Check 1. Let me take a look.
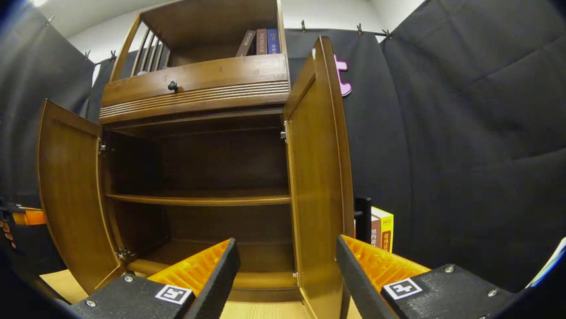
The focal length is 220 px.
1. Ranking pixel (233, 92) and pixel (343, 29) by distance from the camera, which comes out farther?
pixel (343, 29)
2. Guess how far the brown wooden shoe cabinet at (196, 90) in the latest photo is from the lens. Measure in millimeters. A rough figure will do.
approximately 460 millimetres
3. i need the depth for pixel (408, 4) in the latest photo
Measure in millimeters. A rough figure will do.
approximately 1247 millimetres
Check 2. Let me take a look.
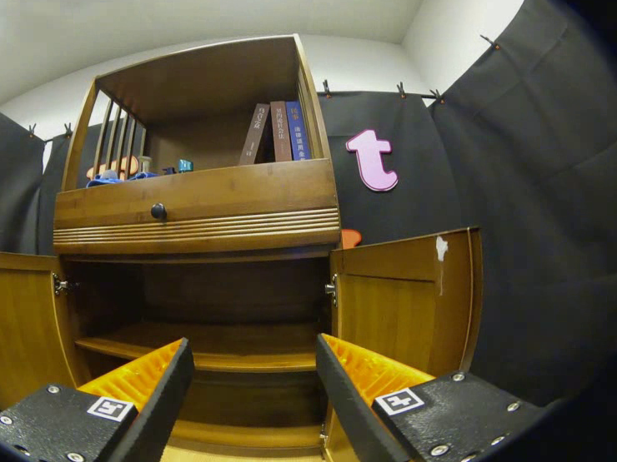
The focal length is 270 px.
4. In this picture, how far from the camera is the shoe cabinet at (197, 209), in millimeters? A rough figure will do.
approximately 397 millimetres
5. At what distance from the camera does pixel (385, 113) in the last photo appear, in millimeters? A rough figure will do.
approximately 1118 millimetres
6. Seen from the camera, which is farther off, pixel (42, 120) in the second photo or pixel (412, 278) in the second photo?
pixel (42, 120) in the second photo
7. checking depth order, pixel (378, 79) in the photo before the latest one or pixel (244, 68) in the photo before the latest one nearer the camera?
pixel (244, 68) in the photo before the latest one
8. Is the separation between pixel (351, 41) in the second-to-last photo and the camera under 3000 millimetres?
yes
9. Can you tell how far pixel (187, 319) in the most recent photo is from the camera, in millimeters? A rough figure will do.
approximately 762 millimetres
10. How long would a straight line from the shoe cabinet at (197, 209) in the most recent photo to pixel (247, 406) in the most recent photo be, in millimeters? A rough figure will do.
approximately 736 millimetres
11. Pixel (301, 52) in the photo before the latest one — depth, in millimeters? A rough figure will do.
approximately 1085 millimetres
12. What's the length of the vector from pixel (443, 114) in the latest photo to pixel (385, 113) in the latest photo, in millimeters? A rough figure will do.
approximately 353 millimetres
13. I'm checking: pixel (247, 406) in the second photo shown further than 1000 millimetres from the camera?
no
